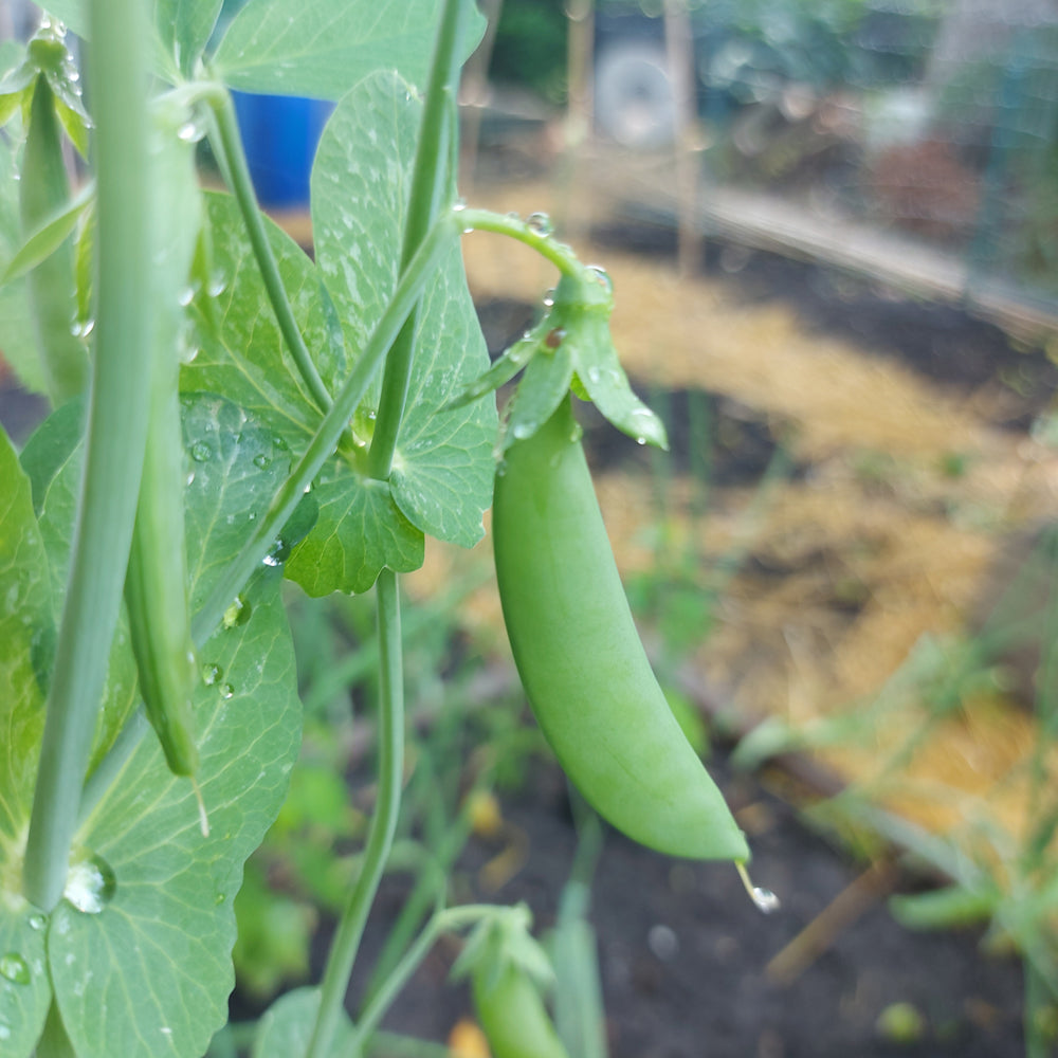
* **the pea leaf at 442,321 long side:** 3.0 in
* **object width the small pea pod at 594,654:** 0.7 in
* **physical length of the hanging pea pod at 167,471:** 3.1 in
